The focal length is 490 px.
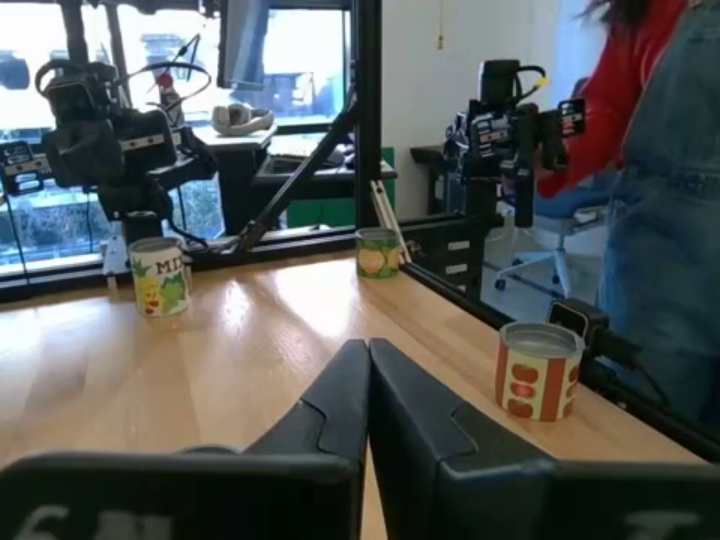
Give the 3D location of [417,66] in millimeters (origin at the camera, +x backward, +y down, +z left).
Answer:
(-2495, -1030, -287)

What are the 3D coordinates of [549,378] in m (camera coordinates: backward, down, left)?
(-0.387, 0.084, -0.146)

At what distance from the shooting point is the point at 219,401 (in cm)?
41.3

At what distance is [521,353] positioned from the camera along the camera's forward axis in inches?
15.33

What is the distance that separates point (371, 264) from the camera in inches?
27.46

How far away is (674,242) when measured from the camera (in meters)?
0.55

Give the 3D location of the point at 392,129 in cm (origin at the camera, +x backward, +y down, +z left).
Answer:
(-252.9, -72.2, -16.0)

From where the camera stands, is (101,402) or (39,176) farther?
(39,176)

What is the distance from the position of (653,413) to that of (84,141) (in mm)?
574

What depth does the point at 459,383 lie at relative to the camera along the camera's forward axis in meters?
0.45

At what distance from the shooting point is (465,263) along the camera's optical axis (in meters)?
0.94

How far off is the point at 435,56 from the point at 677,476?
107.79 inches

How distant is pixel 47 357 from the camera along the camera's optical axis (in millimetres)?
473

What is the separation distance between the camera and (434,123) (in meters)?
2.61

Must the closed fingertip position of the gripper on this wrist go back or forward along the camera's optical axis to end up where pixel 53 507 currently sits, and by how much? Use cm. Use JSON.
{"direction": "back", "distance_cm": 7.6}

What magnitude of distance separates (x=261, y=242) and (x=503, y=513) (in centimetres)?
78.8

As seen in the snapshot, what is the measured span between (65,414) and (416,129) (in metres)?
2.41

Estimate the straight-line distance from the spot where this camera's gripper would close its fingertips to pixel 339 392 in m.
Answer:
0.03

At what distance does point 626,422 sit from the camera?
1.325ft

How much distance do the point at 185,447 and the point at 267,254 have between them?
0.46 metres

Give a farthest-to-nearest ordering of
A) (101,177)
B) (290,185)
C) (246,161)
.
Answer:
(246,161) > (290,185) > (101,177)

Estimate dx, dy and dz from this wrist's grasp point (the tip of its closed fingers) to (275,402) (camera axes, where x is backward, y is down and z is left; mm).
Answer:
(-303, 94, 74)

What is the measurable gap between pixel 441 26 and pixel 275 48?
86.9cm

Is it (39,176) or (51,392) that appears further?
(39,176)

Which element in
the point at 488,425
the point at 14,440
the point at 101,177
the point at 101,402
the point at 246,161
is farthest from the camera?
the point at 246,161

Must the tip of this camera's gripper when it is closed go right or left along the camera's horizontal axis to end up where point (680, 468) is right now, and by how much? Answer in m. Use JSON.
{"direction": "right", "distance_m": 0.023}

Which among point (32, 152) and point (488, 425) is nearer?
point (488, 425)
